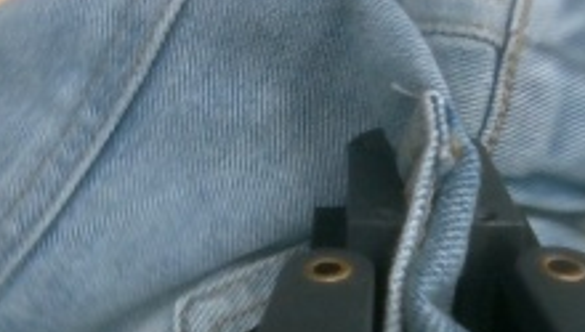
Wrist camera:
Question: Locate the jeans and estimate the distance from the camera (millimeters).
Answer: x=192, y=83, 123 mm

